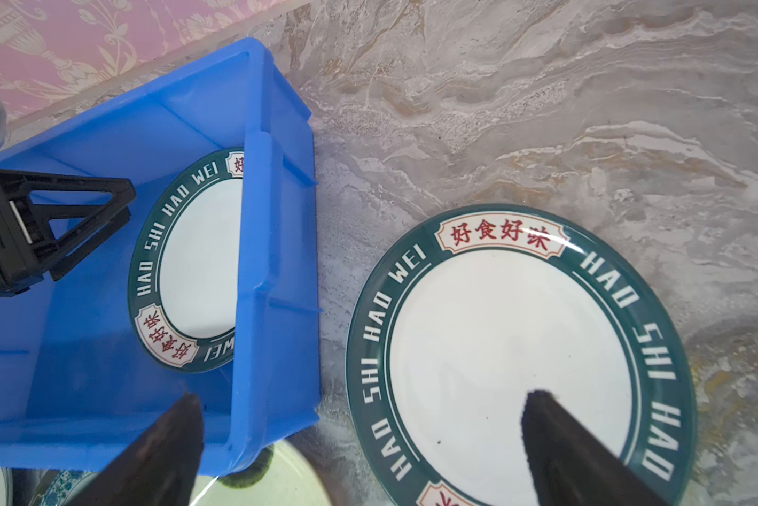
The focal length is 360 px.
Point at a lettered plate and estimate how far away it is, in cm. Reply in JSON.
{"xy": [502, 305], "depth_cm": 22.5}
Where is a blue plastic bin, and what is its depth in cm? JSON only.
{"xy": [67, 390], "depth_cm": 34.7}
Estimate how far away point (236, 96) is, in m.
0.29
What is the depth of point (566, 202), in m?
0.23
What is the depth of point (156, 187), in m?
0.38
